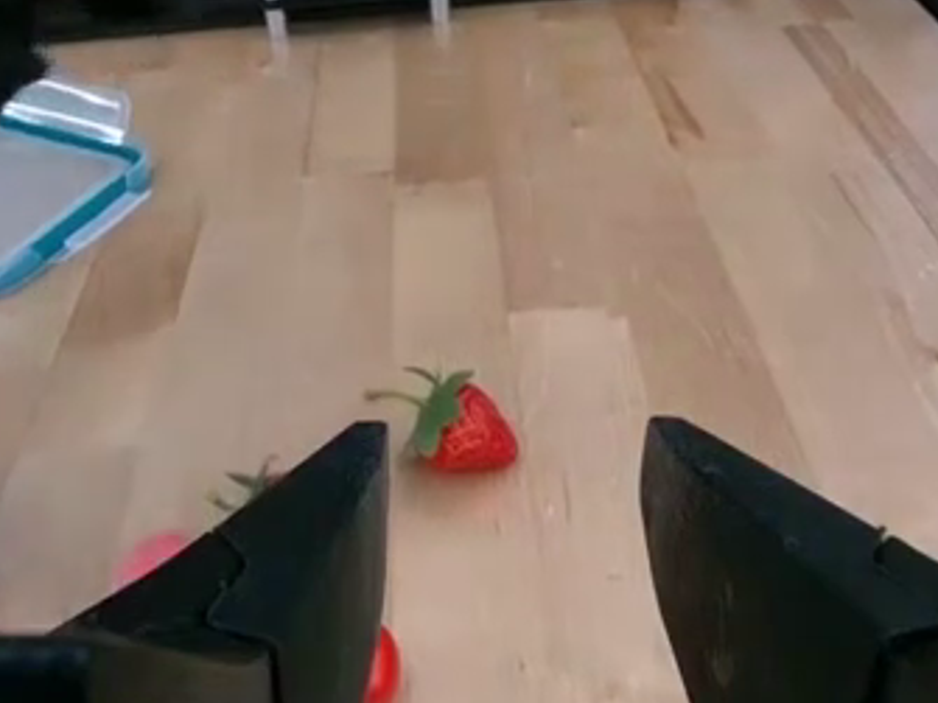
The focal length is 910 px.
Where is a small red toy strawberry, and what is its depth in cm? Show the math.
Location: (466, 441)
Edge pixels: (411, 450), (484, 393)
Apparent size = √((484 − 411)² + (450 − 393)²) = 93 px
Actual size ≈ 3.1 cm
Distance = focal length × actual size / apparent size = 910 × 3.1 / 93 = 30.3 cm
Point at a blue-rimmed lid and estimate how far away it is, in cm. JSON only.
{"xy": [49, 183], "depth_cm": 46.2}
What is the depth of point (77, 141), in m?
0.486
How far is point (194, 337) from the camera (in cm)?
37.7
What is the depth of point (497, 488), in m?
0.307
